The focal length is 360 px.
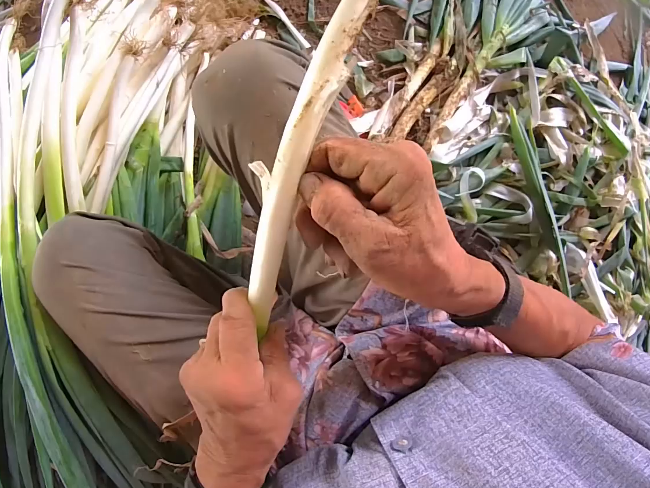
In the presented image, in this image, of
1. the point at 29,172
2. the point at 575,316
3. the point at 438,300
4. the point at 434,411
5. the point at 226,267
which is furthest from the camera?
the point at 226,267

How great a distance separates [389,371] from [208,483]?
0.565 feet

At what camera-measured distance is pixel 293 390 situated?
21.1 centimetres

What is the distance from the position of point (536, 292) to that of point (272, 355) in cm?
19.3

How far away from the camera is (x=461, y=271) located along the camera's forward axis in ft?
0.62

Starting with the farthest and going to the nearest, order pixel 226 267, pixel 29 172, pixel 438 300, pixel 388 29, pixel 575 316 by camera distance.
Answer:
pixel 388 29, pixel 226 267, pixel 29 172, pixel 575 316, pixel 438 300

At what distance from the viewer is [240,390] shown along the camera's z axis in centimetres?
18.2

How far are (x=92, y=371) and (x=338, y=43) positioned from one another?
428mm

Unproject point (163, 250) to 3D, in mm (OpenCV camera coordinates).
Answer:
(-193, 10, 398)

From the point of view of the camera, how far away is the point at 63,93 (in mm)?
335

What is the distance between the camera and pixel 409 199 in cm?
16.9

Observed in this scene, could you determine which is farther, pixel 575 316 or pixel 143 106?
pixel 143 106

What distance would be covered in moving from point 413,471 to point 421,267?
12.7 centimetres

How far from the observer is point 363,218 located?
0.17 metres

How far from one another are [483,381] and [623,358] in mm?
117

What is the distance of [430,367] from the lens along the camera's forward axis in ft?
0.94

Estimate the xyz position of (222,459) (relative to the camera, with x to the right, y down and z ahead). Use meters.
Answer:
(-0.070, 0.147, 0.204)

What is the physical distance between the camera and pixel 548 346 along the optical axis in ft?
0.79

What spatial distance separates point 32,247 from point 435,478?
43.8 cm

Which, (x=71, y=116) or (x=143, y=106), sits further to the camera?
(x=143, y=106)

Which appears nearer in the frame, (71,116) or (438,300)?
(438,300)

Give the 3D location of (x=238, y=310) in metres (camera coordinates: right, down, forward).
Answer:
(-0.053, 0.041, 0.211)

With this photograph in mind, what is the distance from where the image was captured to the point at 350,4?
151mm
